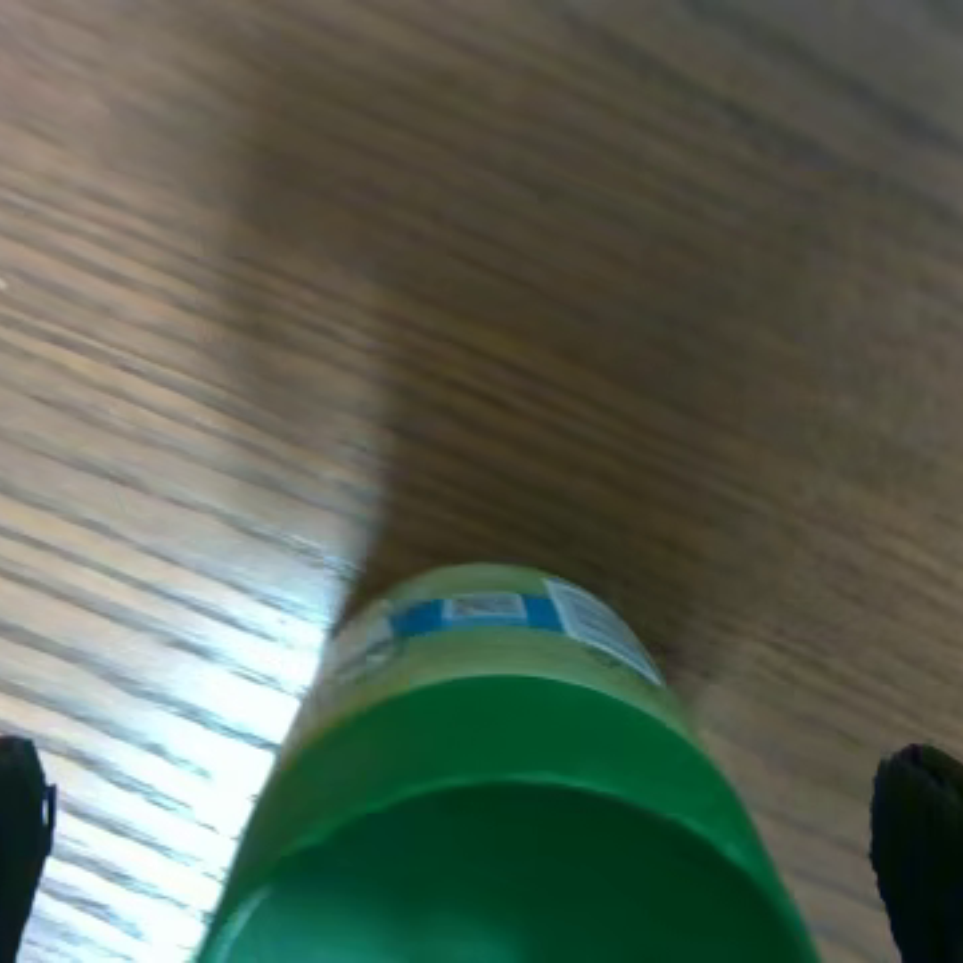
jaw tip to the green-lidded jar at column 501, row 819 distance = 0.5 in
